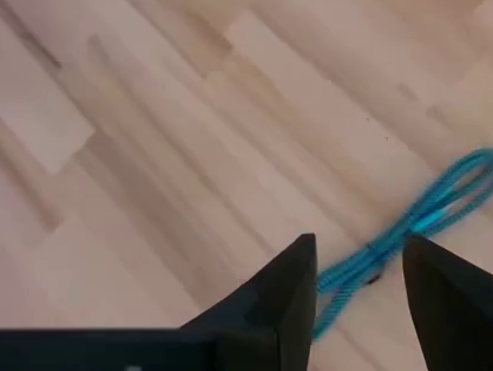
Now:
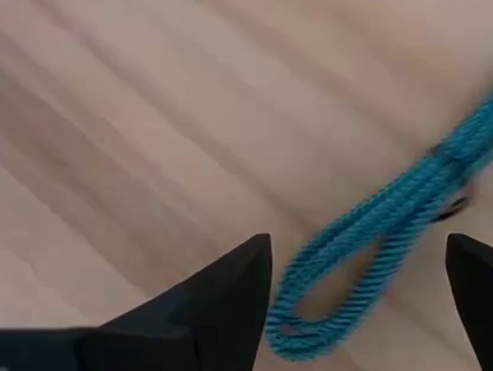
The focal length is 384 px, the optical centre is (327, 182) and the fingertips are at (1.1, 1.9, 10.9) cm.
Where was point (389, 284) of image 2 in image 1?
[337, 319]
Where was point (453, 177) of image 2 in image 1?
[374, 261]
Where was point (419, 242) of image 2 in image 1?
[355, 295]
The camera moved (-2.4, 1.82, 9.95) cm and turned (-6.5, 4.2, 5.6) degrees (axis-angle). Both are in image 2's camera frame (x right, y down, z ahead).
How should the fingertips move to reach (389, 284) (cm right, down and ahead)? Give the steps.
Same point in image 1: (337, 319)
Lens distortion: small
Without the rotation = (337, 319) rotated by (6.5, -4.2, -5.6) degrees = (320, 271)
Parallax in x = 320 - 389 = -69 px
Pixels from centre = 320 - 327 = -7 px
Depth = (focal length * move right - pixels from centre * move ahead) / parallax = (384 * (-2.4) - (-7) * 9.95) / (-69) = (-921.6 - (-69.65)) / (-69) = -851.95 / (-69) = 12.3 cm
Right of the camera = (x - centre x) * depth / focal length = (389 - 327) * 12.3 / 384 = 2.0 cm
Down from the camera = (y - centre y) * depth / focal length = (284 - 182) * 12.3 / 384 = 3.3 cm
Offset = (right, down, depth) - fingertips = (2.0, 3.3, 12.3) - (1.1, 1.9, 10.9) = (0.9, 1.4, 1.4) cm
Would the fingertips close on that exact spot? no
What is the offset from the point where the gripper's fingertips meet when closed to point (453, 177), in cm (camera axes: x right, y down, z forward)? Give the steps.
Same point in image 1: (374, 261)
Lens distortion: small
Without the rotation = (374, 261) rotated by (6.5, -4.2, -5.6) degrees = (350, 213)
Parallax in x = 350 - 453 = -103 px
Pixels from centre = 350 - 327 = 23 px
Depth = (focal length * move right - pixels from centre * move ahead) / parallax = (384 * (-2.4) - 23 * 9.95) / (-103) = (-921.6 - 228.85) / (-103) = -1150.45 / (-103) = 11.2 cm
Right of the camera = (x - centre x) * depth / focal length = (453 - 327) * 11.2 / 384 = 3.7 cm
Down from the camera = (y - centre y) * depth / focal length = (177 - 182) * 11.2 / 384 = -0.1 cm
Offset = (right, down, depth) - fingertips = (3.7, -0.1, 11.2) - (1.1, 1.9, 10.9) = (2.6, -2.0, 0.3) cm
Would the fingertips close on that exact spot? maybe
